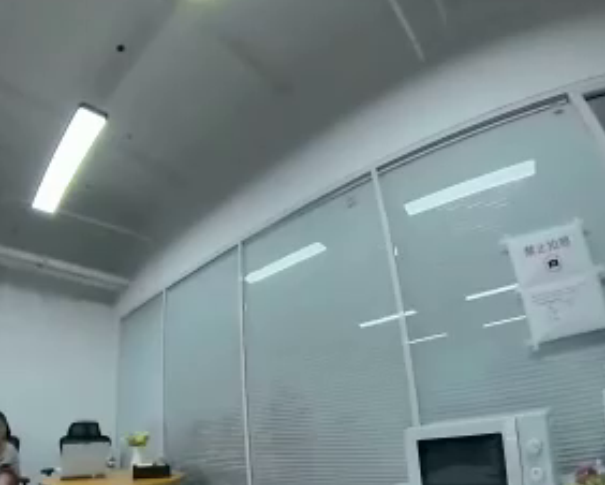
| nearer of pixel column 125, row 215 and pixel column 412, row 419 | pixel column 412, row 419 |
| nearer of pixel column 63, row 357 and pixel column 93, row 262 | pixel column 63, row 357 |
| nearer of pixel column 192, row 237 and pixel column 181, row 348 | pixel column 181, row 348 |
